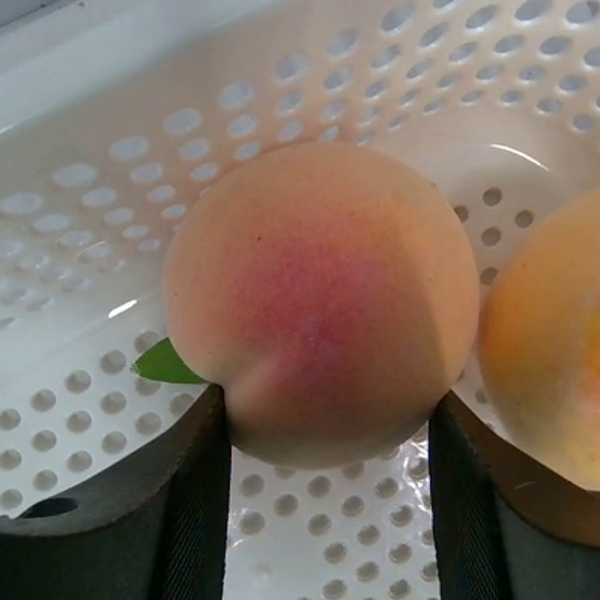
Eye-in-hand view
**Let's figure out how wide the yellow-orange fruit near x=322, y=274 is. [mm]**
Roughly 66 mm

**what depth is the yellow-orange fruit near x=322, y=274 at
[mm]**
Roughly 118 mm

